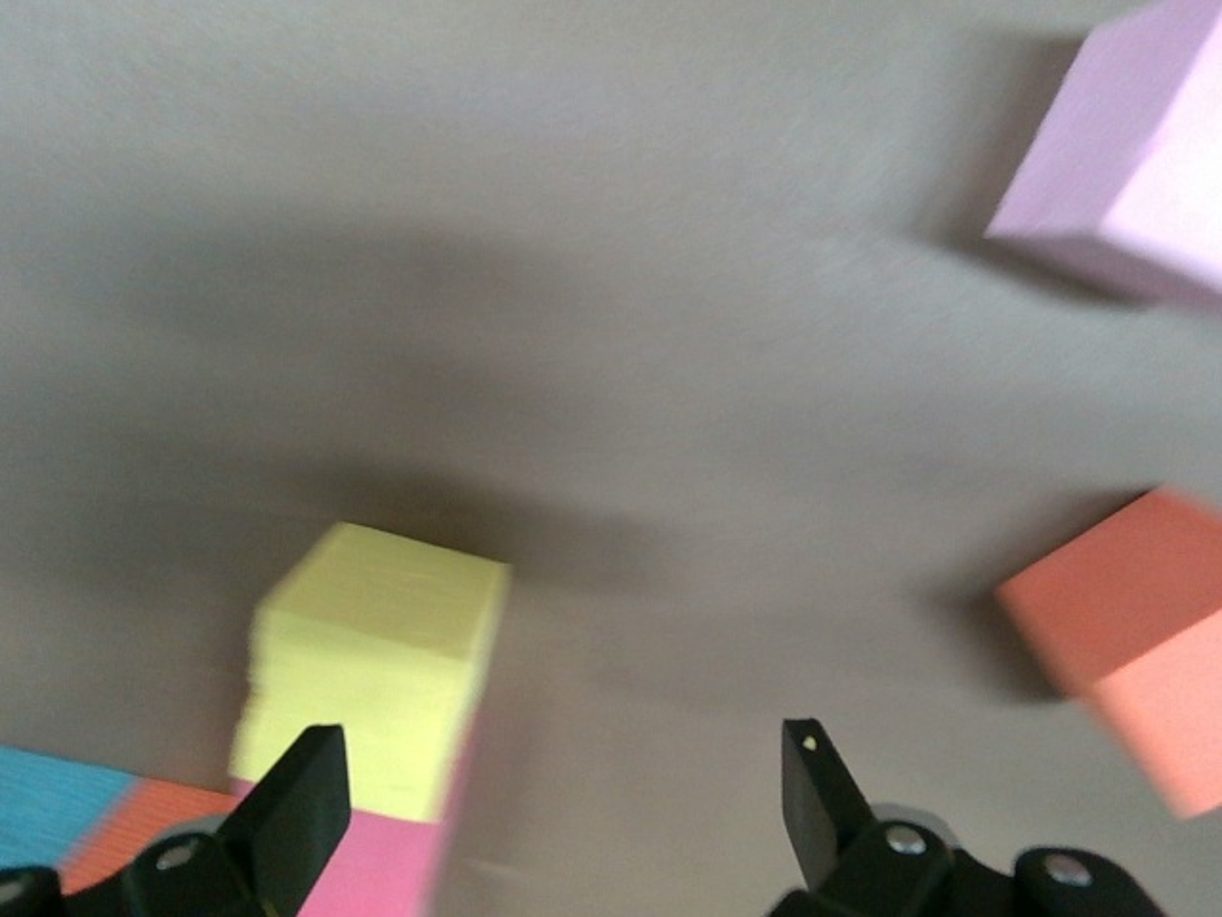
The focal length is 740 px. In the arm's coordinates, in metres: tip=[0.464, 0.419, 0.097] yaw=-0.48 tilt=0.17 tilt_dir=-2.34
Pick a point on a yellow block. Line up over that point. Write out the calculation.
Yellow block: pixel (373, 660)
Spot straight below the gripper: (595, 552)
Offset right in the image ~ -0.056 m
Offset up in the image ~ -0.003 m
Image right, in the arm's axes = (cos(yaw), sin(yaw)) = (cos(-0.48), sin(-0.48)) = (0.887, -0.462)
Image up, in the arm's axes = (-sin(yaw), cos(yaw)) = (0.462, 0.887)
Move = offset right * image right + offset up * image up = -0.056 * (0.887, -0.462) + (-0.003) * (0.462, 0.887) = (-0.051, 0.023) m
Goal = tip + move = (0.464, 0.419) + (-0.051, 0.023) = (0.413, 0.442) m
Length of the move = sqrt((-0.051)**2 + 0.023**2) = 0.056 m
Lined up already (within 0.02 m)? 0.056 >= 0.02, so no
